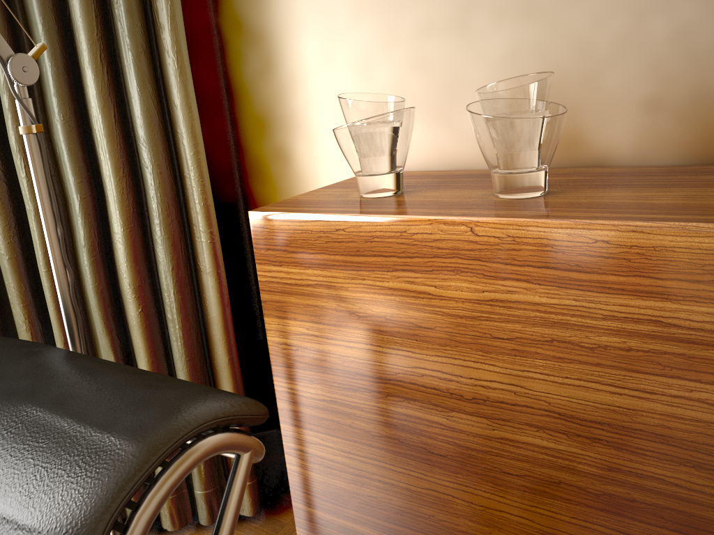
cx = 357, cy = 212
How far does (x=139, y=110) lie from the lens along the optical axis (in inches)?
56.9

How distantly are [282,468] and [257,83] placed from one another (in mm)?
1140

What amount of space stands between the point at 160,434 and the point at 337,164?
102 centimetres

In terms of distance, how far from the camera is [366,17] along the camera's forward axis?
1.40 m

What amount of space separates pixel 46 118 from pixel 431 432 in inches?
45.3

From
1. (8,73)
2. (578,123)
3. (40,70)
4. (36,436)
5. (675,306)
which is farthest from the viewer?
(40,70)

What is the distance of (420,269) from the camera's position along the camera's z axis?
953 mm

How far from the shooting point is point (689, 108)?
109cm

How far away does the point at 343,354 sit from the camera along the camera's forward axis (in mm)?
1081

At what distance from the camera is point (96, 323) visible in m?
1.52

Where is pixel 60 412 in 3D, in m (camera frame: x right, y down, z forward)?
(-0.32, 0.21, 0.66)

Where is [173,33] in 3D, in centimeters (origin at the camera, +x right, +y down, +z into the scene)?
(-43, -42, 144)

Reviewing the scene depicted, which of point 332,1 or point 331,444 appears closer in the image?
point 331,444

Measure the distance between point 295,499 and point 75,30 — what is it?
114cm

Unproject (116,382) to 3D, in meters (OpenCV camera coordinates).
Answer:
(-0.28, 0.20, 0.71)

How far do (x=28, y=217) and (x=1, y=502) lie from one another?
1035 millimetres

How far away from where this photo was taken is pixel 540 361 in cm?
88

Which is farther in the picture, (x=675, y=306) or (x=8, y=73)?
(x=8, y=73)

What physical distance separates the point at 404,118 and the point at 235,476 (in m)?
0.65

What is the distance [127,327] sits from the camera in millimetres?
1596

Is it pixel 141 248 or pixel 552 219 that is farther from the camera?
pixel 141 248

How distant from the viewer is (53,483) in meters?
0.57

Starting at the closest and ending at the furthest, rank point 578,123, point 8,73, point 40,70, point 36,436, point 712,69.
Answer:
point 36,436 < point 8,73 < point 712,69 < point 578,123 < point 40,70
